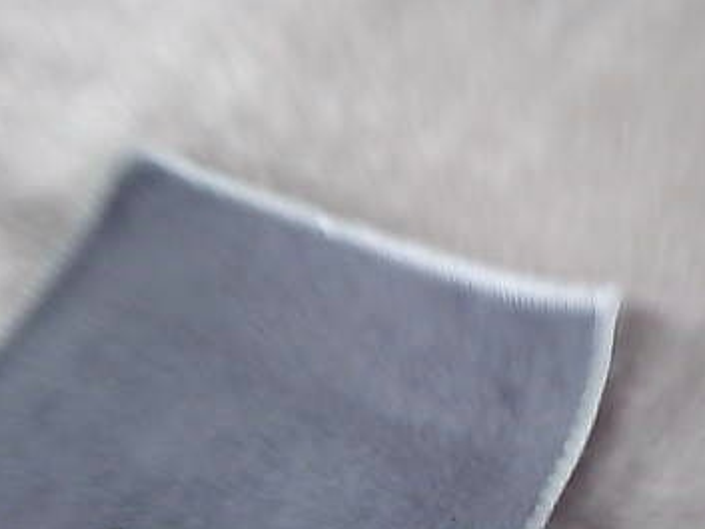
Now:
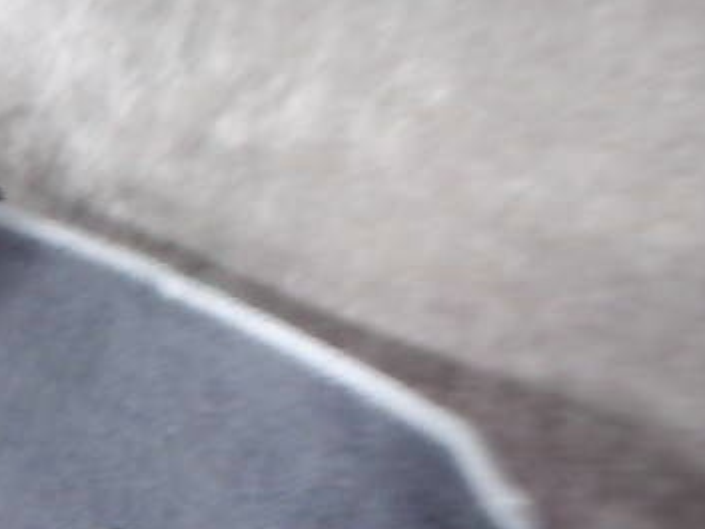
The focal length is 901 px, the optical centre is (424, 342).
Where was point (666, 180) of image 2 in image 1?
[682, 201]
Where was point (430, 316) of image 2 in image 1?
[528, 255]
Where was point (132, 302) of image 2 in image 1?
[283, 236]
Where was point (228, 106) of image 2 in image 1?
[382, 134]
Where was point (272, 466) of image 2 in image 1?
[399, 330]
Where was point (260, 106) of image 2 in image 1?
[408, 138]
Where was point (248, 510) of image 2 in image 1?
[376, 355]
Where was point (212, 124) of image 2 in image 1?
[367, 143]
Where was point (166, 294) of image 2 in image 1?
[318, 232]
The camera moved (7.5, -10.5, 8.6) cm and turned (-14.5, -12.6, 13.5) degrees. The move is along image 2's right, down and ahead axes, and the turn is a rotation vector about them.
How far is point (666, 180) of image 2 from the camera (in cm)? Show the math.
In image 1: (682, 201)
Lens distortion: small
With the camera's turn undone = (682, 201) rotated by (14.5, 12.6, -13.5) degrees = (870, -169)
Parallax in y = -169 - 180 = -349 px
Pixels from centre = -169 - 342 = -511 px
Depth = (focal length * move down - pixels from centre * move ahead) / parallax = (901 * (-10.5) - (-511) * 8.6) / (-349) = (-9460.5 - (-4394.6)) / (-349) = -5065.9 / (-349) = 14.5 cm
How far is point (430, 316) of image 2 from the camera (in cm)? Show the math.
In image 1: (528, 255)
Lens distortion: small
With the camera's turn undone = (528, 255) rotated by (14.5, 12.6, -13.5) degrees = (695, -46)
Parallax in y = -46 - 316 = -362 px
Pixels from centre = -46 - 342 = -388 px
Depth = (focal length * move down - pixels from centre * move ahead) / parallax = (901 * (-10.5) - (-388) * 8.6) / (-362) = (-9460.5 - (-3336.8)) / (-362) = -6123.7 / (-362) = 16.9 cm
